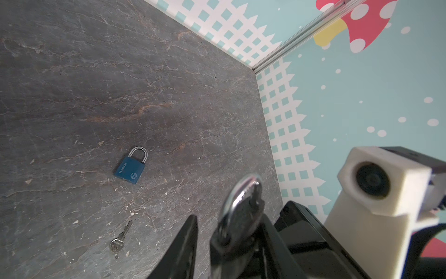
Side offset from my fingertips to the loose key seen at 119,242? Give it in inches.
6.6 in left
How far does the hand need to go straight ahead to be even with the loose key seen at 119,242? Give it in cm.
9.0 cm
